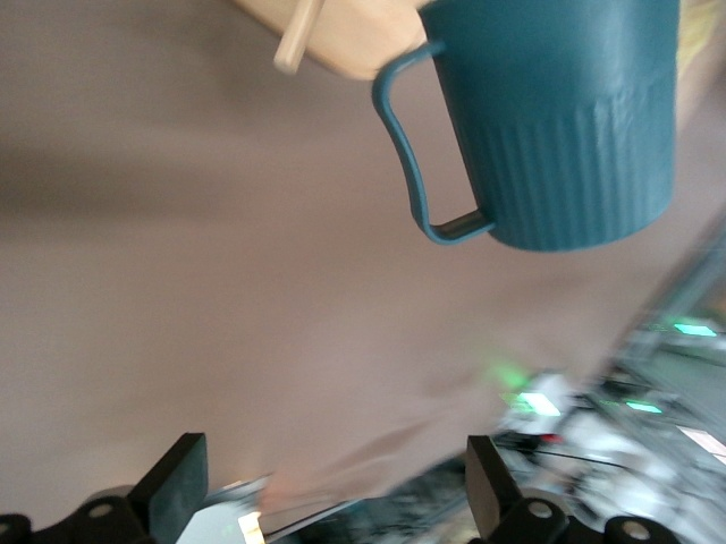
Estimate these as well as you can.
The z-distance from the camera to the point at (148, 326) is 41.0 cm.
The range from the camera to the point at (27, 458) is 42.0 cm.
Seen from the camera, of the point at (537, 67) and the point at (424, 442) the further one is the point at (424, 442).
Ranking the point at (33, 479) and the point at (335, 81) by depth, the farther comes out as the point at (33, 479).
In this image, the depth of the point at (235, 263) is roughly 42.4 cm.
The Euclidean distance from the point at (335, 81) to the point at (424, 442) measures 85.8 cm.
